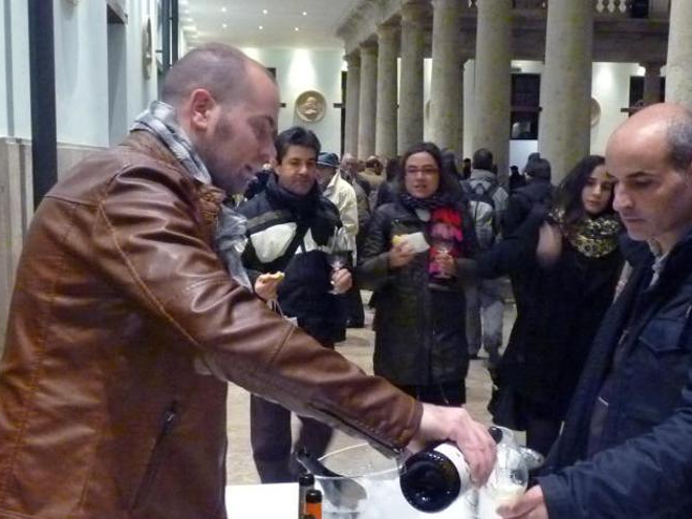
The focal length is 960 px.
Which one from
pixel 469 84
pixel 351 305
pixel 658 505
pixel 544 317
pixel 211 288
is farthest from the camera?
pixel 469 84

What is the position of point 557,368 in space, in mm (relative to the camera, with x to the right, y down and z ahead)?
(962, 497, 4349)

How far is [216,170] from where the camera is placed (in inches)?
73.6

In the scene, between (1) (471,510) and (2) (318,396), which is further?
(1) (471,510)

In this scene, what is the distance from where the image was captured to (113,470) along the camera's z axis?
5.49 ft

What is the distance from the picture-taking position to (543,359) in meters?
4.35

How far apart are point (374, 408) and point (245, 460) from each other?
4.20 metres

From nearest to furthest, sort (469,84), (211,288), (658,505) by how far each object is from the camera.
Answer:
(211,288)
(658,505)
(469,84)

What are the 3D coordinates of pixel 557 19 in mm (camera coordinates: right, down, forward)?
(2459, -2795, 11117)

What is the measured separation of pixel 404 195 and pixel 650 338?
295cm

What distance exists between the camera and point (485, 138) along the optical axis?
1501cm

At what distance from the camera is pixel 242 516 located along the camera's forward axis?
2646 mm

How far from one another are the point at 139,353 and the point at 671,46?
6.18m

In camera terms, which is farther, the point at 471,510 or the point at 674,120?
the point at 471,510

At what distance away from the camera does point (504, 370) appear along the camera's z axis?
4506 mm

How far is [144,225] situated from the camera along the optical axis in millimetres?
1600

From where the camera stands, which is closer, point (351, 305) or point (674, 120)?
point (674, 120)

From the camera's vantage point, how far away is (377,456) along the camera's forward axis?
280 cm

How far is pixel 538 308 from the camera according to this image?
4372 mm

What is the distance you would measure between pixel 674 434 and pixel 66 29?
7.41 meters

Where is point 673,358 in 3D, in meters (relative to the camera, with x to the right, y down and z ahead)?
(0.69, 0.21, 1.99)

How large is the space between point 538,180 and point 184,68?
15.4ft

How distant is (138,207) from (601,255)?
3.04m
